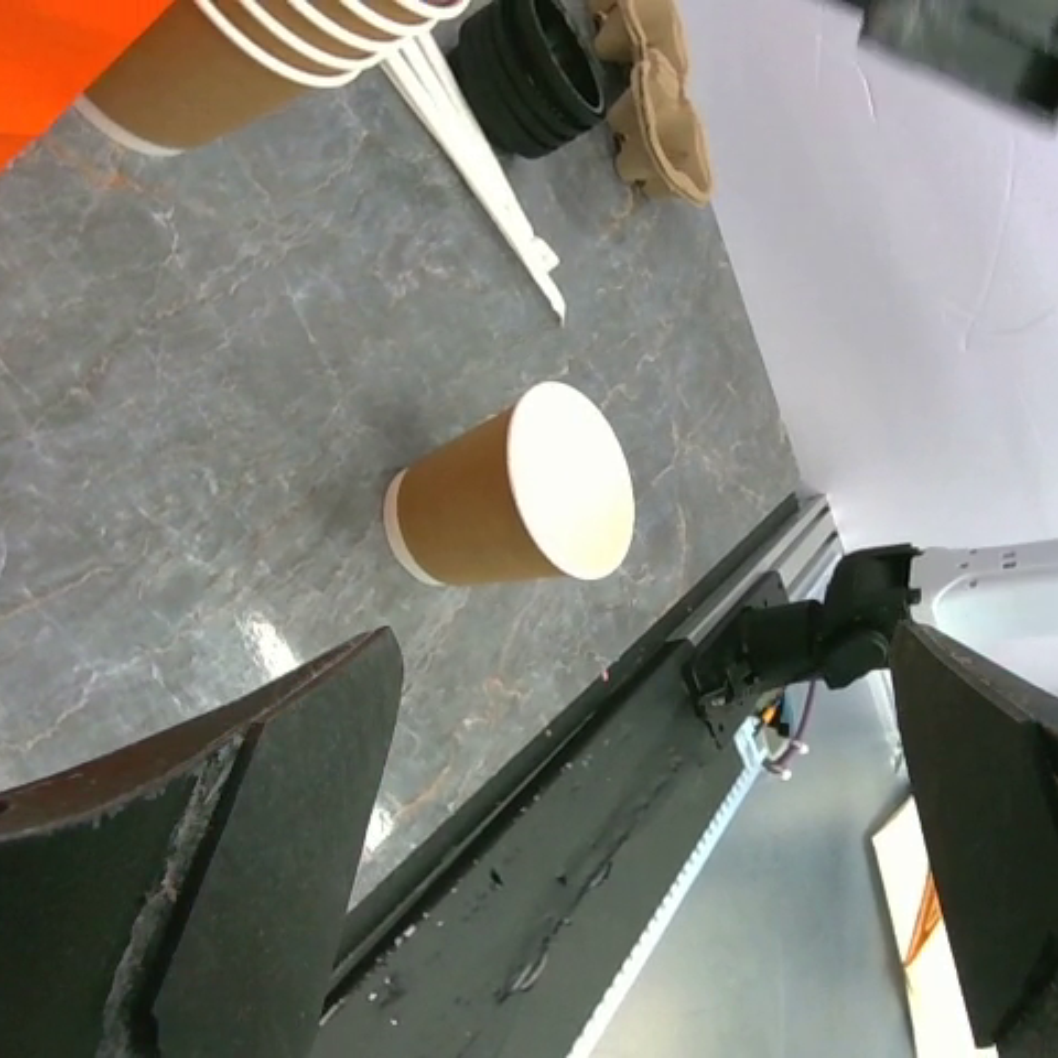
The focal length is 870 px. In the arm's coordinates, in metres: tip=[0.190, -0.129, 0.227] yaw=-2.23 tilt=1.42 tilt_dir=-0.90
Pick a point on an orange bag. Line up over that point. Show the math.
Orange bag: at (14, 65)
Going straight down, the gripper lands at: (48, 758)
Error right in the image ≈ -0.084 m
Error up in the image ≈ 0.154 m
Image right, in the arm's axes = (cos(yaw), sin(yaw)) = (cos(-2.23), sin(-2.23)) = (-0.612, -0.790)
Image up, in the arm's axes = (-sin(yaw), cos(yaw)) = (0.790, -0.612)
Move = error right · image right + error up · image up = -0.084 · (-0.612, -0.790) + 0.154 · (0.790, -0.612) = (0.173, -0.028) m
New position = tip + move = (0.190, -0.129) + (0.173, -0.028) = (0.363, -0.157) m
Length of the move = √(0.173² + (-0.028)²) = 0.175 m
Lined up before moving (within 0.02 m)? 0.175 ≥ 0.02, so no
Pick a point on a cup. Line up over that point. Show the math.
Cup: at (523, 497)
Going straight down, the gripper lands at: (48, 758)
Error right in the image ≈ 0.112 m
Error up in the image ≈ 0.110 m
Image right, in the arm's axes = (cos(yaw), sin(yaw)) = (cos(-2.23), sin(-2.23)) = (-0.612, -0.790)
Image up, in the arm's axes = (-sin(yaw), cos(yaw)) = (0.790, -0.612)
Move = error right · image right + error up · image up = 0.112 · (-0.612, -0.790) + 0.110 · (0.790, -0.612) = (0.018, -0.156) m
New position = tip + move = (0.190, -0.129) + (0.018, -0.156) = (0.208, -0.285) m
Length of the move = √(0.018² + (-0.156)²) = 0.157 m
Lined up before moving (within 0.02 m)? 0.157 ≥ 0.02, so no
